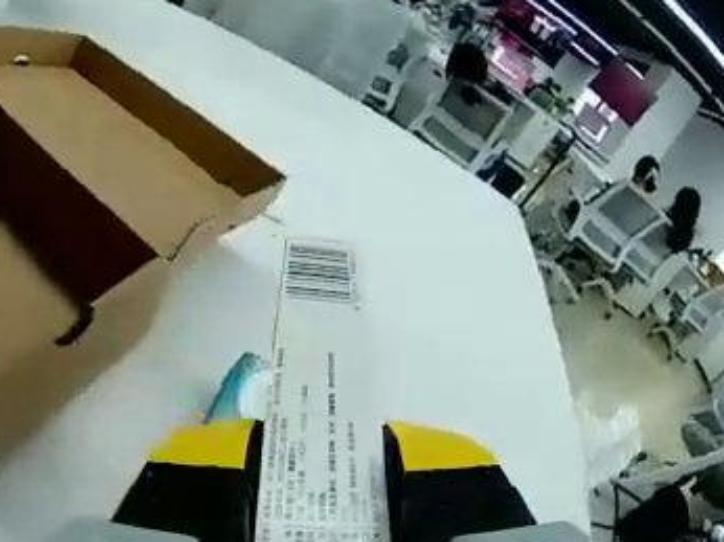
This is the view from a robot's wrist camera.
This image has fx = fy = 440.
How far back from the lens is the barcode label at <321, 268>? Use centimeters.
Its depth is about 14.0 centimeters.
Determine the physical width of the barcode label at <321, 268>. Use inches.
0.9 inches
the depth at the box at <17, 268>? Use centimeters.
It's roughly 29.2 centimeters from the lens.
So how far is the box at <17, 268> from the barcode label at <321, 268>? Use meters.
Somewhere around 0.274 meters.
